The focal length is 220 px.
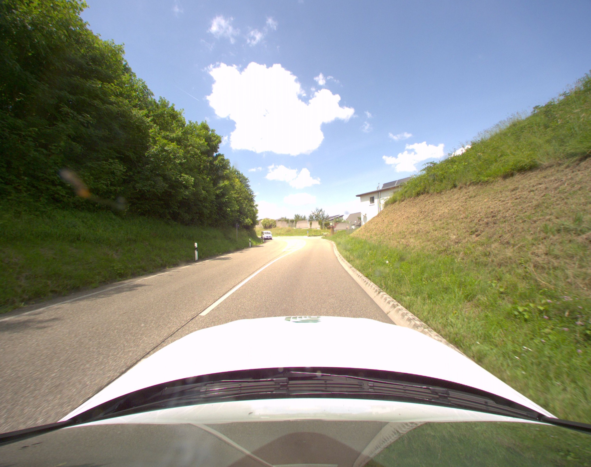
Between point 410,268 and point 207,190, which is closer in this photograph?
point 410,268

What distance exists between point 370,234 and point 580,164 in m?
10.9

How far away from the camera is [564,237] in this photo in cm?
383

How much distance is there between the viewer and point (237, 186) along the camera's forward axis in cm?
3559

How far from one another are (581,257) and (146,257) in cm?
1336

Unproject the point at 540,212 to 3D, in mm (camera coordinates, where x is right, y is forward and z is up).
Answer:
(5316, 4885, 425)

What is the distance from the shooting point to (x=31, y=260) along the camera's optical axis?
6043 millimetres

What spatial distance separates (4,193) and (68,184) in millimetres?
1695

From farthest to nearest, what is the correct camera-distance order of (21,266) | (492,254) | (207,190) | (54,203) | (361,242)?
1. (207,190)
2. (361,242)
3. (54,203)
4. (21,266)
5. (492,254)

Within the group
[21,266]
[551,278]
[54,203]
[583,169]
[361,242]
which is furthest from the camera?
[361,242]

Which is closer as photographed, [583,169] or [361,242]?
[583,169]

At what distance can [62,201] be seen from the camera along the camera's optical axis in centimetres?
962

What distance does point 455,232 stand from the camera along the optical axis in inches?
277

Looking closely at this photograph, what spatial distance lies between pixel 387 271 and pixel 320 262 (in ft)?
18.5

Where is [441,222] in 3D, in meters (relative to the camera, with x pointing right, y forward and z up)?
(5.44, 8.47, 0.36)

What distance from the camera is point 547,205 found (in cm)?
493

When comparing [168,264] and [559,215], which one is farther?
[168,264]

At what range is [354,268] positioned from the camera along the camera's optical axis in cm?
853

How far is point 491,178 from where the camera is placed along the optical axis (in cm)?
817

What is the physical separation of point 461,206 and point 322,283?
620cm

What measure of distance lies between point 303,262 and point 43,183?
11.4m

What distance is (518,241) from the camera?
4.53 m

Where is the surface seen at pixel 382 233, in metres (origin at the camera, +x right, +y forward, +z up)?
(5.28, 14.12, -0.09)
